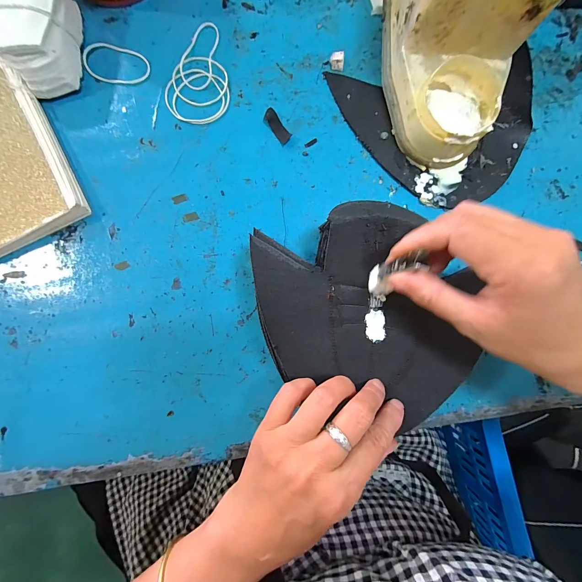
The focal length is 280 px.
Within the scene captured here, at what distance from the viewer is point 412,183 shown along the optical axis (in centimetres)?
27.7

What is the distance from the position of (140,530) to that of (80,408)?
0.845ft

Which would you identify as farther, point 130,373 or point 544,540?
point 544,540

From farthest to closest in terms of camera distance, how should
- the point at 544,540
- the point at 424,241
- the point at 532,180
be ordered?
the point at 544,540
the point at 532,180
the point at 424,241

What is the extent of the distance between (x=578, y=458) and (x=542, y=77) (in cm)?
72.9

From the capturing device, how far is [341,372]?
0.216 metres

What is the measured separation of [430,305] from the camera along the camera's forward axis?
172 millimetres

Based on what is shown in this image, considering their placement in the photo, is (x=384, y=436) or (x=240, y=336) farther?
(x=240, y=336)

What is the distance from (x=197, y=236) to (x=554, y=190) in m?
0.360

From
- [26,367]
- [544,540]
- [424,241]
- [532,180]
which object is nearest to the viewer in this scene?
[424,241]

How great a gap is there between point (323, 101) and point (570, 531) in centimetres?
80.8

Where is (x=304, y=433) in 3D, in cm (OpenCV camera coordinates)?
(0.8, 8.5, 16.9)

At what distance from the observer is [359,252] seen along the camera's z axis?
0.217m

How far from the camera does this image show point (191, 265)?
26.8 centimetres

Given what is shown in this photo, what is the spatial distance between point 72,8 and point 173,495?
583 mm

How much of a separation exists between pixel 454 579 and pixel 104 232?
36.9 cm

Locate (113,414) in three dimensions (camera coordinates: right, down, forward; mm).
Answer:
(-160, 111, 255)

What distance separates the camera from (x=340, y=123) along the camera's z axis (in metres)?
0.284

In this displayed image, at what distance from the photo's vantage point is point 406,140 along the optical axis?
0.271 m

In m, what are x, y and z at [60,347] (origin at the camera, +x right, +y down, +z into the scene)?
(-0.212, 0.052, 0.260)

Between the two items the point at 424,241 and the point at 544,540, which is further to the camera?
the point at 544,540

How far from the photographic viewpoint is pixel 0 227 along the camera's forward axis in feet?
0.827

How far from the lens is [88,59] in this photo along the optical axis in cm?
27.7
